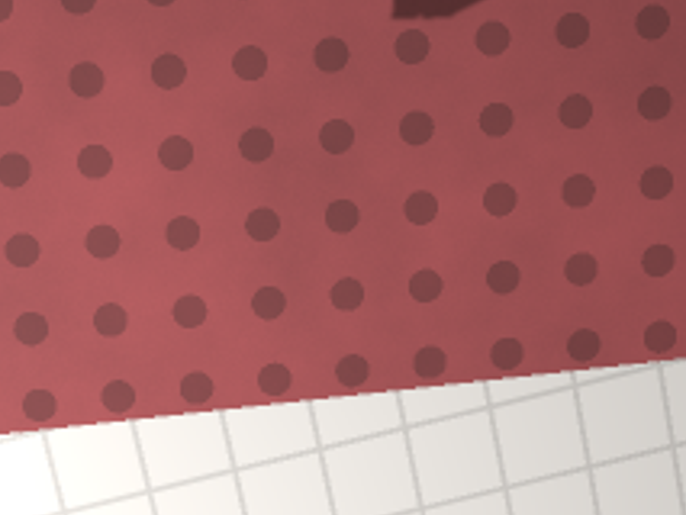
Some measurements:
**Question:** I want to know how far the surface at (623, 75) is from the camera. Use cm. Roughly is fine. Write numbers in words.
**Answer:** Thirty-one centimetres

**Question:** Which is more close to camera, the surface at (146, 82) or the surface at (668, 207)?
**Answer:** The surface at (146, 82)

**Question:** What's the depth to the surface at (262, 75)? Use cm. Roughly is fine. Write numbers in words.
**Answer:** Twenty-eight centimetres

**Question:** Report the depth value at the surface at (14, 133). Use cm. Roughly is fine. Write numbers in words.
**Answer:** Twenty-seven centimetres

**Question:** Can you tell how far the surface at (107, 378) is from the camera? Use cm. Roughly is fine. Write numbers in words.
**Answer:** Twenty-nine centimetres

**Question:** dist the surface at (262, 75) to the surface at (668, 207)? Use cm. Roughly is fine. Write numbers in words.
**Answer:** Thirteen centimetres

